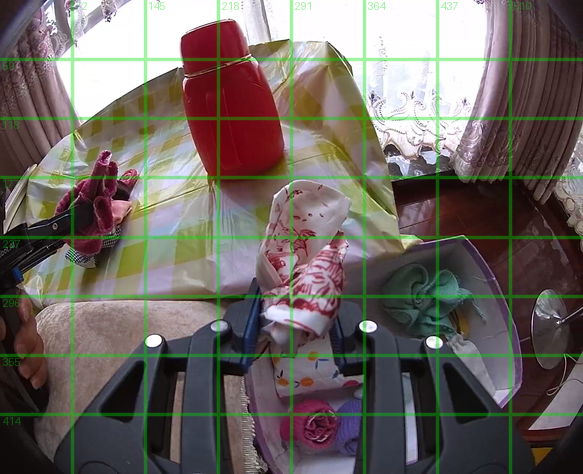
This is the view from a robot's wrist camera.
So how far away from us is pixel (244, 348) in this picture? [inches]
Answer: around 2.8 inches
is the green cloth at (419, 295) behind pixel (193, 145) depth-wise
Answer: no
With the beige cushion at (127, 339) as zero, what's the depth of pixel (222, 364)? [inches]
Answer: around -3.0 inches
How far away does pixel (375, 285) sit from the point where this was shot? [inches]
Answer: around 12.0 inches
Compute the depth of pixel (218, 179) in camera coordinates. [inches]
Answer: around 13.0 inches
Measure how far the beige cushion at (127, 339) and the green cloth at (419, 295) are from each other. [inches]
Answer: around 13.4 inches
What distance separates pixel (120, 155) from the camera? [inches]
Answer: around 19.5 inches
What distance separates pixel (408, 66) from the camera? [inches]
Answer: around 25.2 inches
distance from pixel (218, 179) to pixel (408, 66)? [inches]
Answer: around 34.1 inches
